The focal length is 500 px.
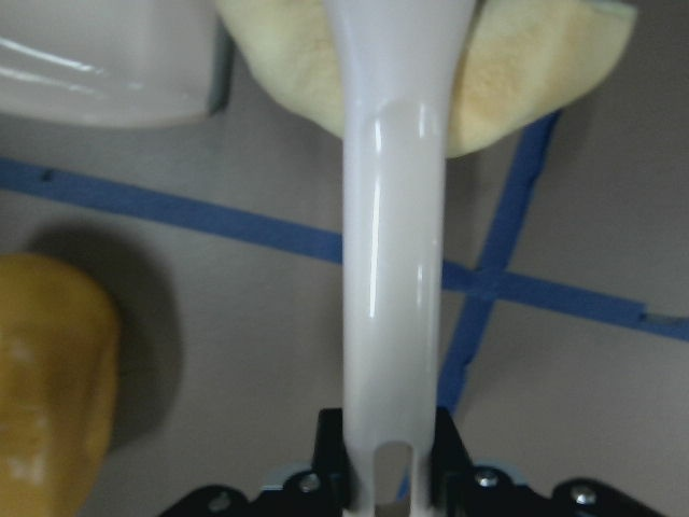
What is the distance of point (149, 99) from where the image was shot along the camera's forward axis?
13.9 centimetres

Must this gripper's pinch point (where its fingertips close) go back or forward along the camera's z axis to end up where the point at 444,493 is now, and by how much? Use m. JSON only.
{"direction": "back", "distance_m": 0.034}

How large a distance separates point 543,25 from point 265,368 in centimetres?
12.8

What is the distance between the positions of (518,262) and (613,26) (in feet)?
0.228

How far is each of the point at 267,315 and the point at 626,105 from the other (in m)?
0.124

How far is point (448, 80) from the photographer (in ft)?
0.350

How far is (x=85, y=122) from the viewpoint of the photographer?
0.141 meters

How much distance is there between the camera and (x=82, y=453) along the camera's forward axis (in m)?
0.139

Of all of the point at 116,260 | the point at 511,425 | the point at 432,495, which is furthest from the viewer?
the point at 511,425

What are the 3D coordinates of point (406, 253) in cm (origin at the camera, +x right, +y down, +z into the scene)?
(1.3, 0.0, 11.4)

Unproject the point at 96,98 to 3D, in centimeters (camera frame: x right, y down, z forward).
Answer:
(-7.1, -4.4, 13.9)

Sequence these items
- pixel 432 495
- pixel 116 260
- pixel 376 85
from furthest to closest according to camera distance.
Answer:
pixel 116 260 → pixel 432 495 → pixel 376 85

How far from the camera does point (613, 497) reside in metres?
0.104

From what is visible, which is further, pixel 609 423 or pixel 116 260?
pixel 609 423

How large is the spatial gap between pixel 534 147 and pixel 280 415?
121 millimetres

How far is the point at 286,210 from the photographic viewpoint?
150mm

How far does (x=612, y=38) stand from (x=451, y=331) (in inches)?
3.70

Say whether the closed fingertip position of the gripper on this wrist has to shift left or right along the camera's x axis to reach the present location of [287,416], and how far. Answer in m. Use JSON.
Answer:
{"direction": "left", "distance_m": 0.033}

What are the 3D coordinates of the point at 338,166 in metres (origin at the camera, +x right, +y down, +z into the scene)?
(-0.004, -0.026, 0.146)

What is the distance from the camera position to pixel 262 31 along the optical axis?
0.362ft

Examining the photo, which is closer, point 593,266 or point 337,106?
point 337,106

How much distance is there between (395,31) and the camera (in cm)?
10.1

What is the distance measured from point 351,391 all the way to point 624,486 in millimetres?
131

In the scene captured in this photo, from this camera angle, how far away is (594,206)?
0.151m

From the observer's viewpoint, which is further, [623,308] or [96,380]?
[623,308]

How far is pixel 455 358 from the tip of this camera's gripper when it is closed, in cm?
3.6

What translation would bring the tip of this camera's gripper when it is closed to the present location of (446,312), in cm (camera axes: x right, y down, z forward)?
(2.0, -4.1, 0.2)
